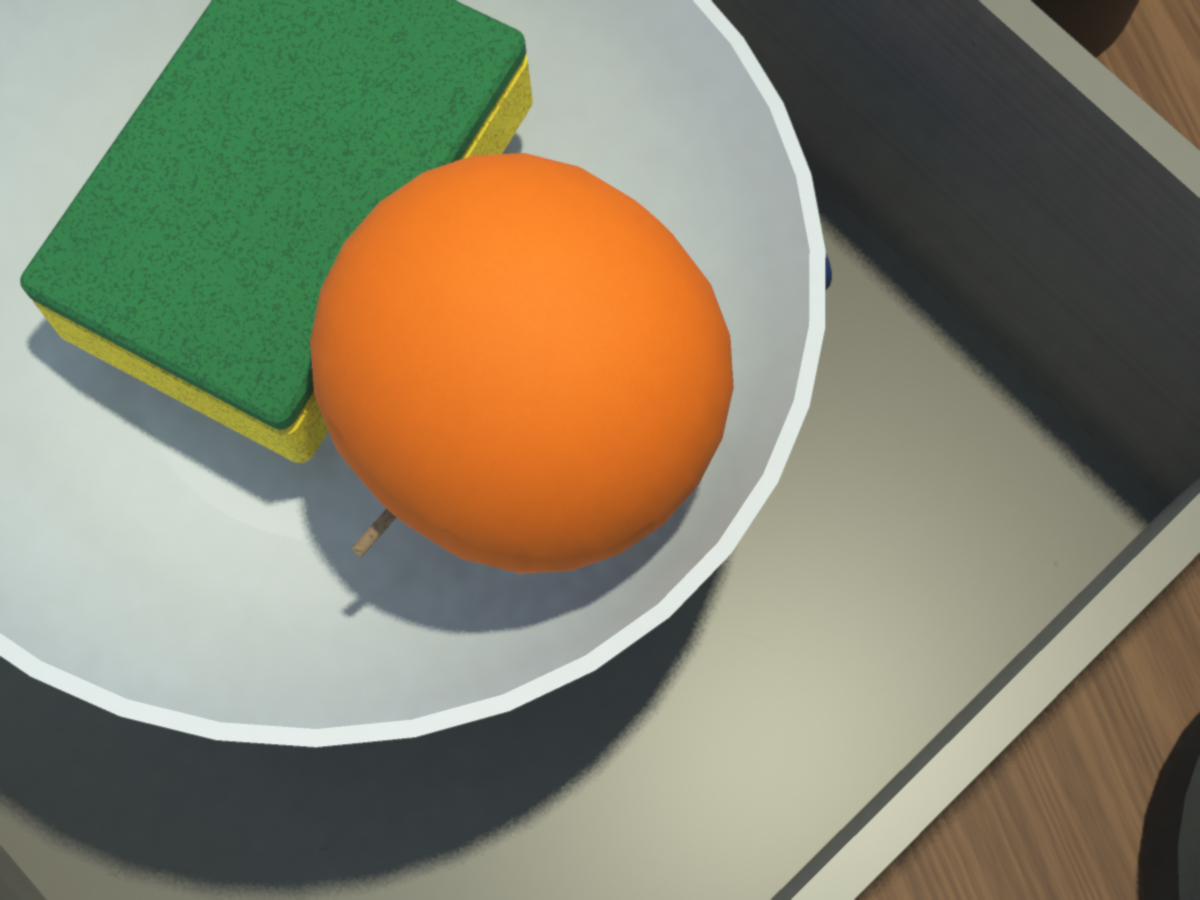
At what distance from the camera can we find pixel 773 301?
14.69 inches

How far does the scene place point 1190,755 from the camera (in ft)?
1.35

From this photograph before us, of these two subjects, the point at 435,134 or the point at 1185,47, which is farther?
the point at 1185,47

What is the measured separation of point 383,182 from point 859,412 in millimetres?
144

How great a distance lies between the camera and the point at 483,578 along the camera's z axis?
1.250 ft

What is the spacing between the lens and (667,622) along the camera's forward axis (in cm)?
44.1

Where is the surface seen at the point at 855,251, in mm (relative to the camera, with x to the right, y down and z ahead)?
(62, -48, 467)

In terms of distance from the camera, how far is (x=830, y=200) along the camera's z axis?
471mm

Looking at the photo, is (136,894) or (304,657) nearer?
(304,657)

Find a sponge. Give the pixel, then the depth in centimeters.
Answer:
[266,192], 36.4 centimeters

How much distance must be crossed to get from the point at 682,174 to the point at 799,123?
71 mm

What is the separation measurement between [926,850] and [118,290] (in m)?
0.21

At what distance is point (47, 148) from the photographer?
39.5 centimetres

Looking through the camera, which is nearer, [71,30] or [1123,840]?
[71,30]

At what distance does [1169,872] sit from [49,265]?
25.9 cm

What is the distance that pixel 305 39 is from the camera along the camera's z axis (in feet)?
1.23

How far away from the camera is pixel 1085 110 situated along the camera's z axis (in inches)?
13.91

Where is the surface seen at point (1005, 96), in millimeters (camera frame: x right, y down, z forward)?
(79, -69, 373)
